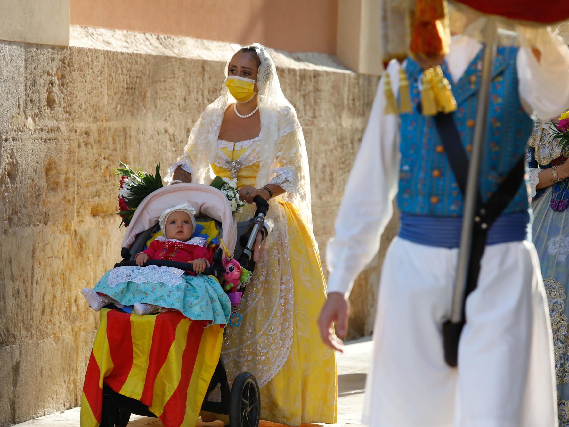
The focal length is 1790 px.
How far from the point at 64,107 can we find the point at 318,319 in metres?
5.97

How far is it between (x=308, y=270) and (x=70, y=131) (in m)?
1.76

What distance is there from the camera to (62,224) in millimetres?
11291

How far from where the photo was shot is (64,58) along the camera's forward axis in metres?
11.1

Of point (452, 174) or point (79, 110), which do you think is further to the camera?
point (79, 110)

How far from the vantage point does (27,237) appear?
1077 centimetres

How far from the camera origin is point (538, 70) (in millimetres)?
5120

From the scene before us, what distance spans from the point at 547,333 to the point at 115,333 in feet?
13.0

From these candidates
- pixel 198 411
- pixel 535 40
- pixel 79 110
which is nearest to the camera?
pixel 535 40

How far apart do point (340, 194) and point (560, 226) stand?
681cm

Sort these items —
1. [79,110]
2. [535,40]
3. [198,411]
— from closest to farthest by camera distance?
[535,40], [198,411], [79,110]

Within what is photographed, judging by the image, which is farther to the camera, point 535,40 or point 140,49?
point 140,49

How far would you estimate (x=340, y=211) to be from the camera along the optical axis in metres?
5.54

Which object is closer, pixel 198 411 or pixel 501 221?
pixel 501 221

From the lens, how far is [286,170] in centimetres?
1061

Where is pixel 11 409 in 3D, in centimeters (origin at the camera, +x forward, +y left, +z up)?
(1074, 164, -118)

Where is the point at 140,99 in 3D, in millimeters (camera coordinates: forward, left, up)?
(12377, 1000, 789)

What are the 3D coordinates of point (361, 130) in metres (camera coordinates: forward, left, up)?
(17.53, -0.75, 0.81)

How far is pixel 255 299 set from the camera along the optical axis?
10.8 meters

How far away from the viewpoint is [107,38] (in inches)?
478

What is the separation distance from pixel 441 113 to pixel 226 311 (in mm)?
4305

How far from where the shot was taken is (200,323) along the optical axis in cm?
934

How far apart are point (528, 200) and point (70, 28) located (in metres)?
6.55
